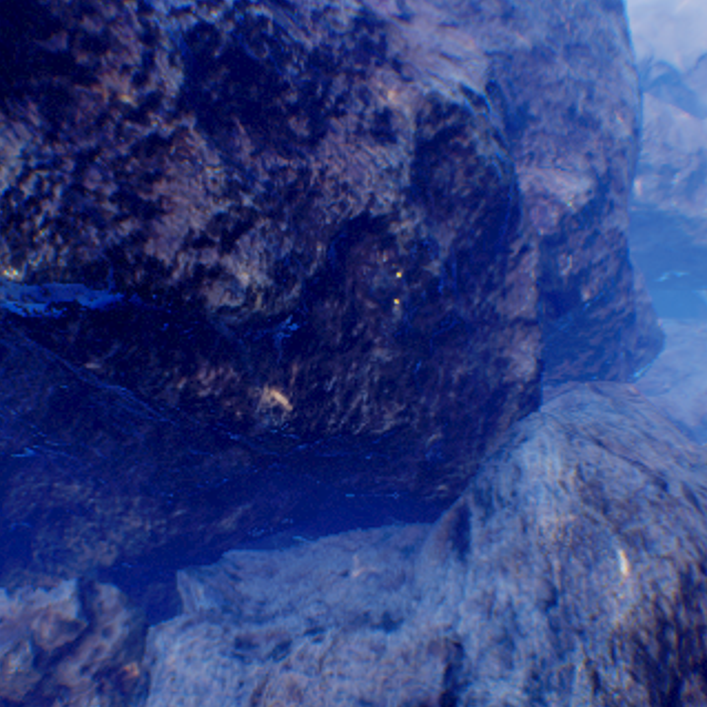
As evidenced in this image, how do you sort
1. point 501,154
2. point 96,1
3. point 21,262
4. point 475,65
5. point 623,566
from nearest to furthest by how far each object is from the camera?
point 21,262 → point 96,1 → point 623,566 → point 501,154 → point 475,65

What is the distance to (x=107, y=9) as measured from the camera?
130 inches

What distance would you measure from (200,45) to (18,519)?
372 centimetres

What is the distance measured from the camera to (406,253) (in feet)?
14.4

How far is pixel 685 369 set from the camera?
11646mm

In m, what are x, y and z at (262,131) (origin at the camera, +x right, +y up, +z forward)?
(-0.50, 1.15, 3.87)

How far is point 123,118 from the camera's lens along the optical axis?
333 cm

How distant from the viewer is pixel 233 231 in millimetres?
3531

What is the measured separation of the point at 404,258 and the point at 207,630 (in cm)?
297

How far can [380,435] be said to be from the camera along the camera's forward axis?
4.76m

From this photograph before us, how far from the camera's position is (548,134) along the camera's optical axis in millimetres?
7176

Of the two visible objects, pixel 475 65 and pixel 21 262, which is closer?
pixel 21 262

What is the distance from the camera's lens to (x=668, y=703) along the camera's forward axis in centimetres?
374

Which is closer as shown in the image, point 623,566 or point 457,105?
point 623,566

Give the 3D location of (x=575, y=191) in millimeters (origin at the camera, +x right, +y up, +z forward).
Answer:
(1972, 1418, 6770)

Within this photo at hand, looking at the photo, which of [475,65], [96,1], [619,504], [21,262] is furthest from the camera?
[475,65]

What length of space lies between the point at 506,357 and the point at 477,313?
1.68ft

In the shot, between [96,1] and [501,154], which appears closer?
[96,1]

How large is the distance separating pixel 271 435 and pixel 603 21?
21.6ft

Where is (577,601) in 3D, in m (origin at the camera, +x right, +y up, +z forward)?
(1.28, -1.46, 4.10)

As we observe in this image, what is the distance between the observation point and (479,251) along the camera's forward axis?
530 cm

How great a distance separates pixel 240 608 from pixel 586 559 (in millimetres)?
2618

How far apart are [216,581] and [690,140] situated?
9.44 m
